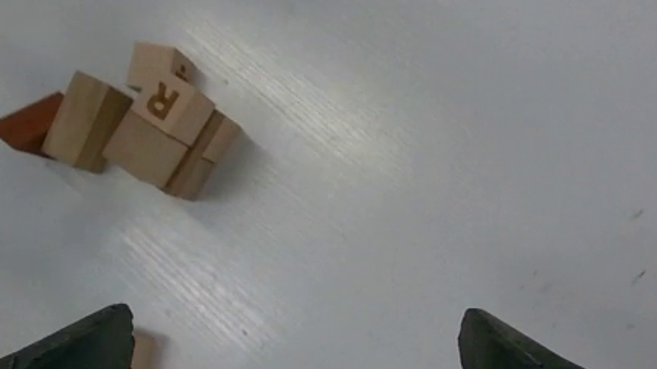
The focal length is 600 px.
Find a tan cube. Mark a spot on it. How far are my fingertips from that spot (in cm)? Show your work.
Where the fingertips would meet: pixel (293, 320), depth ≈ 14.9 cm
Tan cube: pixel (93, 108), depth ≈ 39.1 cm
Forward = object depth - fingertip depth = 39.1 - 14.9 = 24.2 cm
Right of the fingertips ≈ -14.1 cm
Down from the fingertips ≈ -10.9 cm
Straight-line distance = √(forward² + right² + down²) = √(24.2² + (-14.1)² + (-10.9)²) = 30.1 cm
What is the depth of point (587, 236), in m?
0.351
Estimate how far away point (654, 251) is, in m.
0.343
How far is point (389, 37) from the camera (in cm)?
38.2
